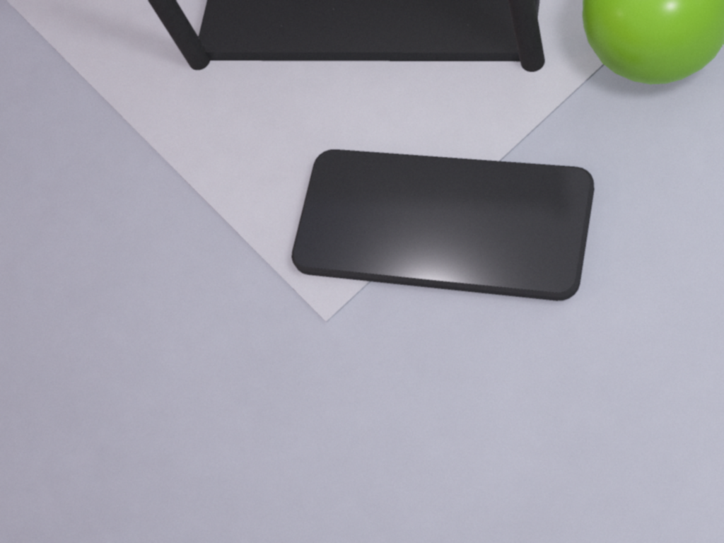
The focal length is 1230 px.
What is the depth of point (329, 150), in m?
0.69
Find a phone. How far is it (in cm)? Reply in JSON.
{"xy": [446, 223], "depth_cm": 65.3}
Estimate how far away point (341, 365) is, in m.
0.65
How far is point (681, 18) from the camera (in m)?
0.61
